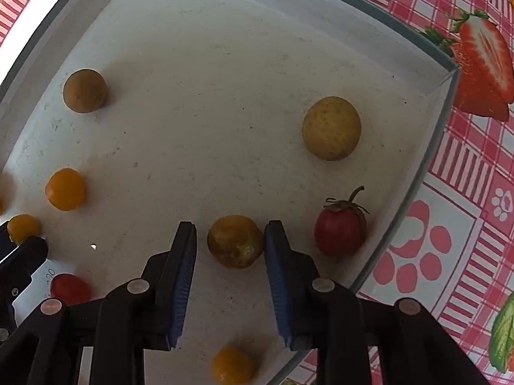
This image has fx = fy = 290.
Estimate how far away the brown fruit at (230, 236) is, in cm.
11.6
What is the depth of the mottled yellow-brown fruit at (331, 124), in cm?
11.8
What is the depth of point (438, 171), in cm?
11.8
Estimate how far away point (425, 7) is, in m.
0.133
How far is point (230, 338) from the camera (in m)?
0.120
